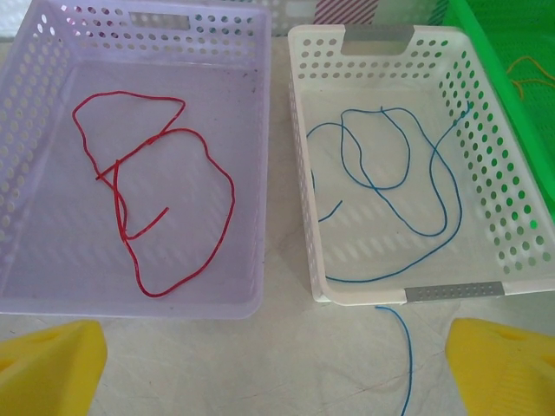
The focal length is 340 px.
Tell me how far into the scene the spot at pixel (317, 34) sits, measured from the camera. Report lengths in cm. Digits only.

37.0

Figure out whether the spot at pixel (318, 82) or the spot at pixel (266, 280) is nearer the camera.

spot at pixel (266, 280)

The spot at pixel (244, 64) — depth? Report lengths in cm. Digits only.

43.8

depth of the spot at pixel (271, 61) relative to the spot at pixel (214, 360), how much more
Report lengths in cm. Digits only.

15.0

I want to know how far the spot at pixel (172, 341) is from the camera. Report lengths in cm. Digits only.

30.8

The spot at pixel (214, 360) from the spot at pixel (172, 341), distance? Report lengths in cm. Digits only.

4.2

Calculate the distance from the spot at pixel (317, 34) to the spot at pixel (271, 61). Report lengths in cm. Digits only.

9.9

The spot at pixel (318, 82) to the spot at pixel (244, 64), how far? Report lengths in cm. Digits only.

9.9

